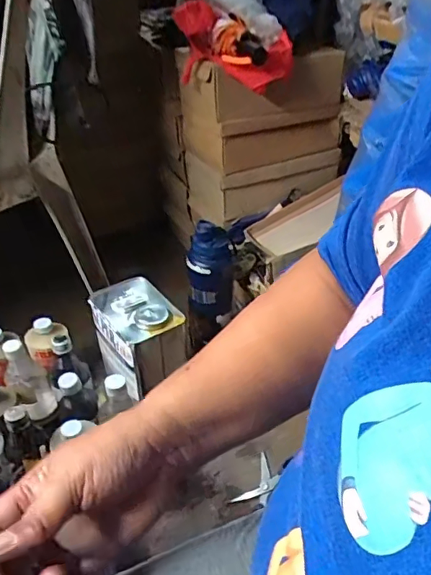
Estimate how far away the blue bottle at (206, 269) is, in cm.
99.2
